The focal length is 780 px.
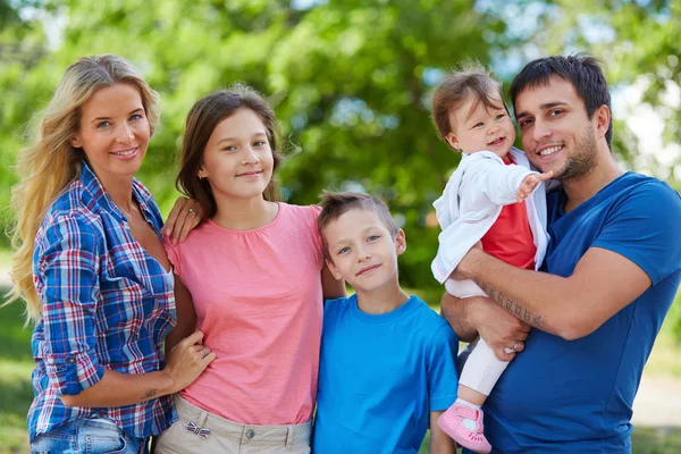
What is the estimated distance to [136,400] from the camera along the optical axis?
2.83 metres

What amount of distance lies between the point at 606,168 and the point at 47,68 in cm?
1520

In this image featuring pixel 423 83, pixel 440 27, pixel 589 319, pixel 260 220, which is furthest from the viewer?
pixel 423 83

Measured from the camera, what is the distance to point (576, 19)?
39.2 ft

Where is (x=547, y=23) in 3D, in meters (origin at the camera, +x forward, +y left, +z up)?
(14.37, -3.83, 3.77)

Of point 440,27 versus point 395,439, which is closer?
point 395,439

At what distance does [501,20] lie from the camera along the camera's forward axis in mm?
14930

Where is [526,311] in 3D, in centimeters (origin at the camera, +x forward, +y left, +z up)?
(270, -65, -29)

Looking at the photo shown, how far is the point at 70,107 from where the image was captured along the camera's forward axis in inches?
113

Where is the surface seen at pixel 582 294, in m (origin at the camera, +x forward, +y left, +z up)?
(2.60, -0.81, -0.23)

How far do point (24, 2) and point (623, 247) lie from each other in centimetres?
1538

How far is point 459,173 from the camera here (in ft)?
10.0

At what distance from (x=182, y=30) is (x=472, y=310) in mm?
12773

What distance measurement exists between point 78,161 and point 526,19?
13.7 metres

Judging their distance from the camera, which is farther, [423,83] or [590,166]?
[423,83]

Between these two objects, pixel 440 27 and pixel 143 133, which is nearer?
pixel 143 133

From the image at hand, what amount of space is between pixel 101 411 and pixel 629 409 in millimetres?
1905

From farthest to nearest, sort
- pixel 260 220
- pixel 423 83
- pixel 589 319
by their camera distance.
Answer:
pixel 423 83 > pixel 260 220 > pixel 589 319

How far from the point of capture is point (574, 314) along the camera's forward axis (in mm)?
2586

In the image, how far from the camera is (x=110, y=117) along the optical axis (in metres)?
2.94

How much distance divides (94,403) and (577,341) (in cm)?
171

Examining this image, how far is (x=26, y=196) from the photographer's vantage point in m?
2.97

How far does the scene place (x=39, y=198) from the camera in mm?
2955
